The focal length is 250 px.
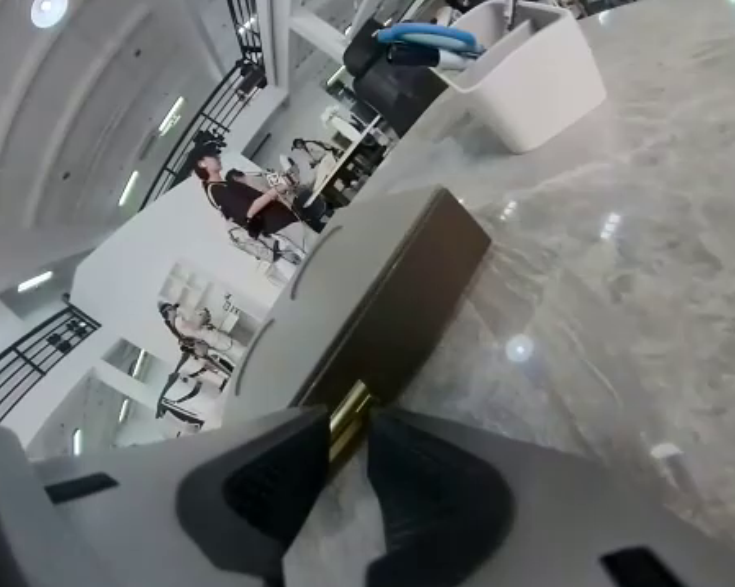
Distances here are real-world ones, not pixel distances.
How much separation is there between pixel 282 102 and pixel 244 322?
14.421 ft

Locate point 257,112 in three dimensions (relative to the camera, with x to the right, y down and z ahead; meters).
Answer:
(-2.015, -3.406, 3.714)

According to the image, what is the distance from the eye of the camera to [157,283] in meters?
3.03

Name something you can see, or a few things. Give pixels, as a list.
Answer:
- white pen holder (524, 74)
- small brass drawer handle (349, 407)

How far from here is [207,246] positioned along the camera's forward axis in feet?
10.34

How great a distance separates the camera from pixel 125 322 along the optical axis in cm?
304.8

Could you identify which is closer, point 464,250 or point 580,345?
point 580,345

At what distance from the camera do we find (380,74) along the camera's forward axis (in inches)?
40.63

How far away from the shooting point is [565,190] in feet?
0.34

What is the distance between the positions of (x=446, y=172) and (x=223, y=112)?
5.86 meters

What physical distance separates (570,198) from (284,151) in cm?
558.4

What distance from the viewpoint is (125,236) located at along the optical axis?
8.756 ft

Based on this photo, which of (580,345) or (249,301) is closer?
(580,345)

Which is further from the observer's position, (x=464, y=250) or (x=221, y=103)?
(x=221, y=103)

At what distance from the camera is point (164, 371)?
4727 millimetres

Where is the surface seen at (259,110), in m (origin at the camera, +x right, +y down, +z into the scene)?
(-1.984, -3.438, 3.711)

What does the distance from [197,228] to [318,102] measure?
3691 millimetres

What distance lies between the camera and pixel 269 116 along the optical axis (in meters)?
4.04
